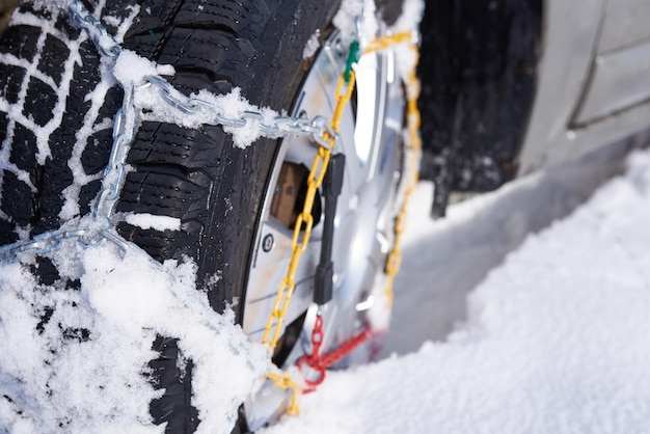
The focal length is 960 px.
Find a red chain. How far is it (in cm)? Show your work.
Position in the image: (329, 356)
Endpoints: (303, 391), (369, 327)
Apparent span = √((369 - 303)² + (391 - 327)²) = 92 px
Physical span ≈ 9.7 cm
Depth = focal length · physical span / apparent span = 960 · 9.7 / 92 = 101.2 cm
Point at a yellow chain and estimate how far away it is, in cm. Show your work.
Position in the image: (312, 194)
Endpoints: (287, 412), (408, 32)
Apparent span = √((408 - 287)² + (412 - 32)²) = 399 px
Physical span ≈ 38.1 cm
Depth = focal length · physical span / apparent span = 960 · 38.1 / 399 = 91.7 cm
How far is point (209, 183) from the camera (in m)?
0.797
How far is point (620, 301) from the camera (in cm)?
114.8
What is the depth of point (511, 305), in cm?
115.7
